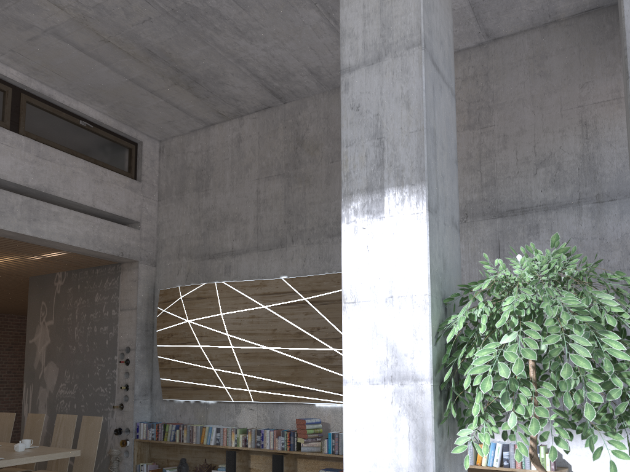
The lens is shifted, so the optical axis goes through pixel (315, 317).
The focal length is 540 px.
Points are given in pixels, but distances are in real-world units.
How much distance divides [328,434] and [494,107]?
3.86 metres

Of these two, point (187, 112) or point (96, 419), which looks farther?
point (187, 112)

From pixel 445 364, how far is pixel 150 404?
6.09 m

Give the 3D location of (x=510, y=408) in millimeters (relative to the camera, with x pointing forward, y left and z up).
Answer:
(1987, -722, -336)

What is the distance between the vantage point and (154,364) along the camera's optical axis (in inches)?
301

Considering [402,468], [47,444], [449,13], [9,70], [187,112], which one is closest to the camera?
[402,468]

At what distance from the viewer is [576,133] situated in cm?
516

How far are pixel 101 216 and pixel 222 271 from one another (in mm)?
1848

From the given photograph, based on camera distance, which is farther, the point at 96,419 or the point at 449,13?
the point at 96,419

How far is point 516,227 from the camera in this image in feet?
17.6

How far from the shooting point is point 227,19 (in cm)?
530

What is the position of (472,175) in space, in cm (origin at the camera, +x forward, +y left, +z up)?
(562, -164, 148)

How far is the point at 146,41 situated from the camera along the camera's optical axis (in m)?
5.64

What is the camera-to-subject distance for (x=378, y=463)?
2250 mm

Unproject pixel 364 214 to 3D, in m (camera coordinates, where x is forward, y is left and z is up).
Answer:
(2.39, -0.22, 0.45)

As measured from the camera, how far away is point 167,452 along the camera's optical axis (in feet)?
24.2

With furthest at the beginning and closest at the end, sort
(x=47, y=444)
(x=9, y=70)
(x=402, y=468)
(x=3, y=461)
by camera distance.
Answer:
(x=47, y=444)
(x=9, y=70)
(x=3, y=461)
(x=402, y=468)

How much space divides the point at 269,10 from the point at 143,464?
569 cm

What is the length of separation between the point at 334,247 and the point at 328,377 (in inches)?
60.0

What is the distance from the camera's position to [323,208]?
256 inches

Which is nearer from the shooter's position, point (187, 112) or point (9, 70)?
point (9, 70)

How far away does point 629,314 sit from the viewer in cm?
201

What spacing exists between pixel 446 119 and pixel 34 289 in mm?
8031
